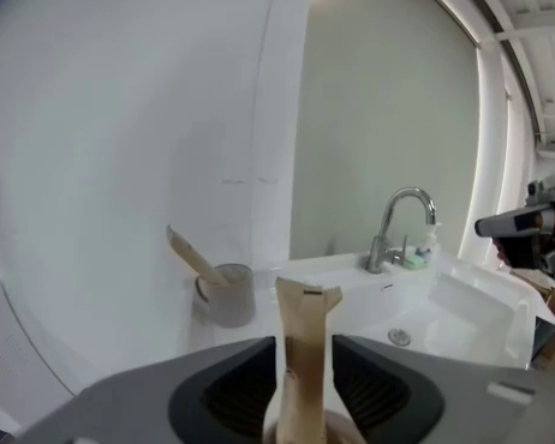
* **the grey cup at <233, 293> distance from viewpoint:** 28 centimeters
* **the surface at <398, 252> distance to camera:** 44 centimeters
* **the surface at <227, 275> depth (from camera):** 30 centimeters
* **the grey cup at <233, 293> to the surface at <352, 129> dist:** 64 centimeters
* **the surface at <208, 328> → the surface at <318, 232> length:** 47 centimeters
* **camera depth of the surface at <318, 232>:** 63 centimeters
